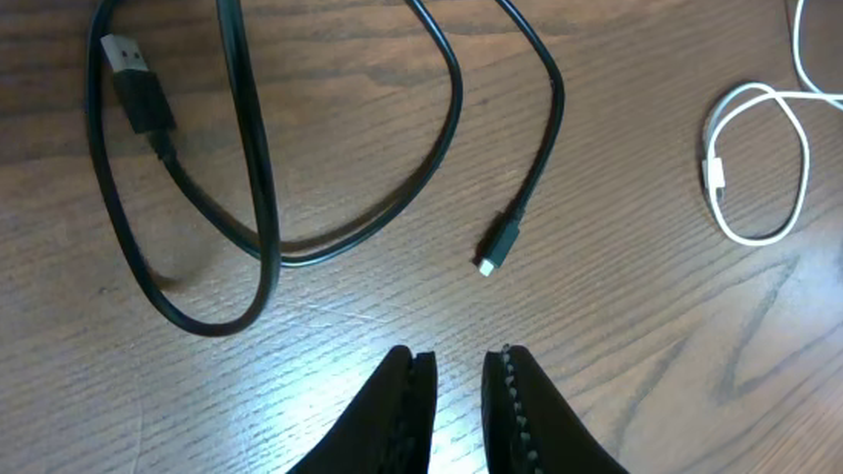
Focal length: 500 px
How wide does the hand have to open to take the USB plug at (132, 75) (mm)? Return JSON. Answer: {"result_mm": 13}
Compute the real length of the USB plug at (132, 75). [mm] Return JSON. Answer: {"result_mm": 33}
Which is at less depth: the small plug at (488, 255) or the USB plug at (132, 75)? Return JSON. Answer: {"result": "USB plug"}
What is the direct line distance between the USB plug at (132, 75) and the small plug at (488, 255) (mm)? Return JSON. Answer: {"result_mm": 150}
